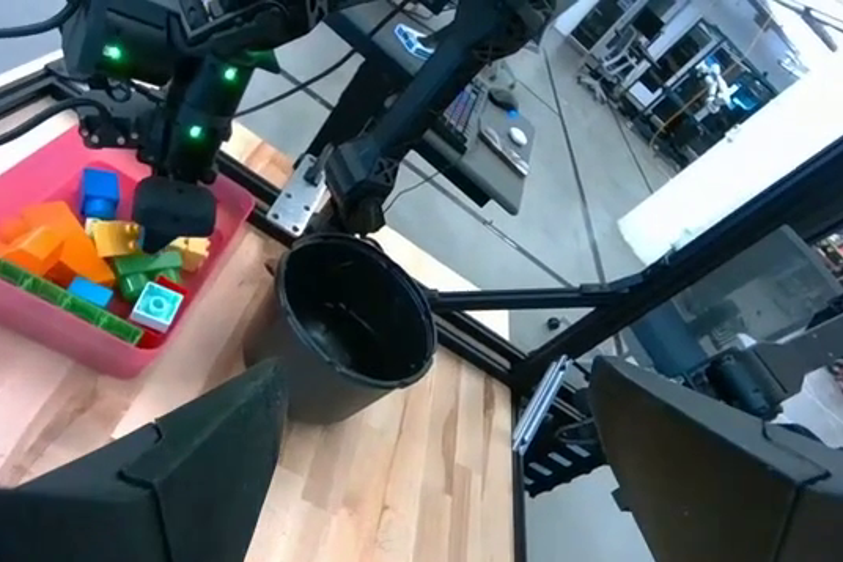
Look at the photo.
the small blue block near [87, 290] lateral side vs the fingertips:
Left.
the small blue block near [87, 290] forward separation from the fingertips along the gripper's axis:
31.7 centimetres.
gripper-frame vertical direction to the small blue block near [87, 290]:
Down.
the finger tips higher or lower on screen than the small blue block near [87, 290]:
Lower.
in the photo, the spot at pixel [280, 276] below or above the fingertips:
Above.
